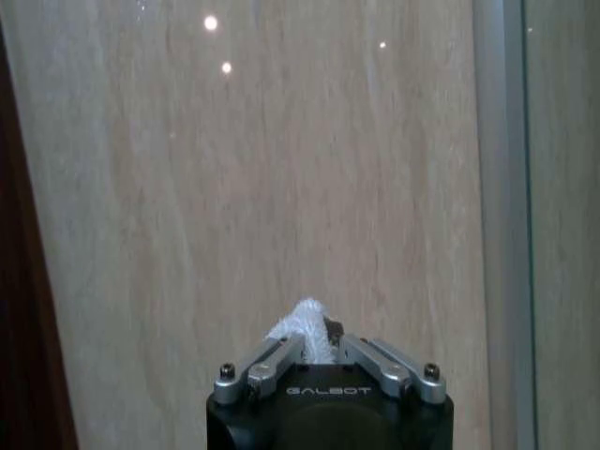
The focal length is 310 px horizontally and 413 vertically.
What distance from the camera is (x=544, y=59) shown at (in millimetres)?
311

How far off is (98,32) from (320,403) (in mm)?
328

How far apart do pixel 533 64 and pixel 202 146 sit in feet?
1.146

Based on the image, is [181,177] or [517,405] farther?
[517,405]

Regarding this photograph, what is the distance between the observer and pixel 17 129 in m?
0.288

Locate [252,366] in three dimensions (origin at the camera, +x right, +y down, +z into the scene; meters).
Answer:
(-0.023, 0.046, 0.136)

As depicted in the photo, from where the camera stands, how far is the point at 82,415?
0.318 meters

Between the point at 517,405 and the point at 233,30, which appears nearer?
the point at 233,30

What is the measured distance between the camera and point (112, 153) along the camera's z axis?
30.0cm

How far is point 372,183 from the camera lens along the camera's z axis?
0.331m

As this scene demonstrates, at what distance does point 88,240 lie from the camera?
304 mm

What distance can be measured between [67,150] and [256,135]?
18.3cm

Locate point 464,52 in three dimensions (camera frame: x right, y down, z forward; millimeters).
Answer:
(176, -145, 331)

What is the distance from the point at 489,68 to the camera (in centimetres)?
33.5

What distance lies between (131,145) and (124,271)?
96 millimetres

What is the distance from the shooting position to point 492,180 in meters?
0.346

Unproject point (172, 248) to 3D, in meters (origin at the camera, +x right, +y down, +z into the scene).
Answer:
(-0.135, 0.015, 0.314)

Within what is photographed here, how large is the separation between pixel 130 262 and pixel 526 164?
0.427 meters

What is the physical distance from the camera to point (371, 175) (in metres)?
0.330

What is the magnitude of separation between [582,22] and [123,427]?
55.3cm

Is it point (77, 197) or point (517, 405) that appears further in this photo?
point (517, 405)
